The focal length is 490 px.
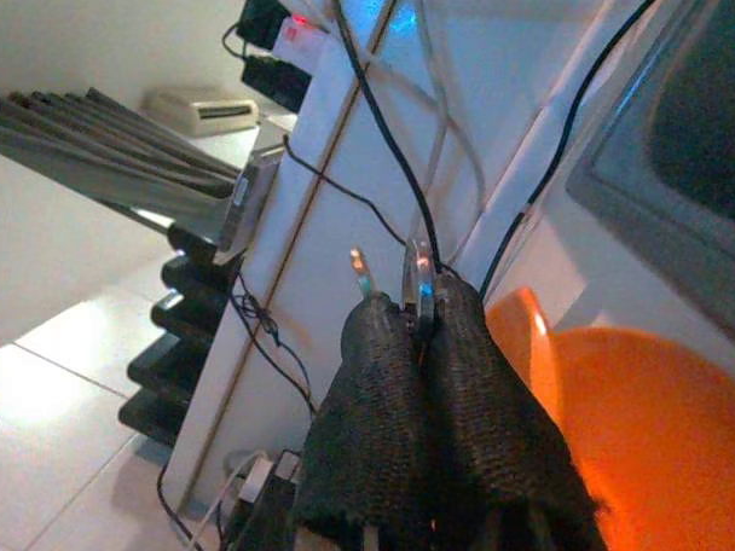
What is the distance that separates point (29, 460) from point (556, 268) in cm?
76.5

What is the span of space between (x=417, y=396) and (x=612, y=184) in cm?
30.7

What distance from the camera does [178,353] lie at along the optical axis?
0.707 m

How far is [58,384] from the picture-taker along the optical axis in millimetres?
807

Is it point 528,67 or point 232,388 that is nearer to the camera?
point 528,67

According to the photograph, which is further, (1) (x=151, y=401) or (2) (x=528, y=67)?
(1) (x=151, y=401)

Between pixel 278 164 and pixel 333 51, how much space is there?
4.52 inches

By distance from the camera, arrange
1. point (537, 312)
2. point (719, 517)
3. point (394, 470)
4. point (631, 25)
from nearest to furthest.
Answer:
point (394, 470) → point (719, 517) → point (537, 312) → point (631, 25)

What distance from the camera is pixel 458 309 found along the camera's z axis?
0.083 meters

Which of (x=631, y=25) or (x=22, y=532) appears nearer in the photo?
(x=631, y=25)

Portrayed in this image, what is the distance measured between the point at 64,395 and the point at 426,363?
896 mm

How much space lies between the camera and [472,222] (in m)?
0.486

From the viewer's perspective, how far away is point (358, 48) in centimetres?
42.5

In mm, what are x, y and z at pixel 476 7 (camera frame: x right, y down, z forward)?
(92, -225, 413)

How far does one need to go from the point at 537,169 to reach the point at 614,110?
0.095m

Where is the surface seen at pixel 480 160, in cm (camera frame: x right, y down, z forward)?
(10.6, -10.8, 46.2)

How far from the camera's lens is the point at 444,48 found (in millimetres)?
427

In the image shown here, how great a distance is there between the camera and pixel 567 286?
12.30 inches

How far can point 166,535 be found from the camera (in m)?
0.685

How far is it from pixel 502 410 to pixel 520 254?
0.382m

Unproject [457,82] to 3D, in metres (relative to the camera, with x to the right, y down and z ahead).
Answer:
(0.080, -0.171, 0.436)

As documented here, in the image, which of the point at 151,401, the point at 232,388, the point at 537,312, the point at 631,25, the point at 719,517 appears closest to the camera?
the point at 719,517

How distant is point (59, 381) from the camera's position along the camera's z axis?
81.2 cm
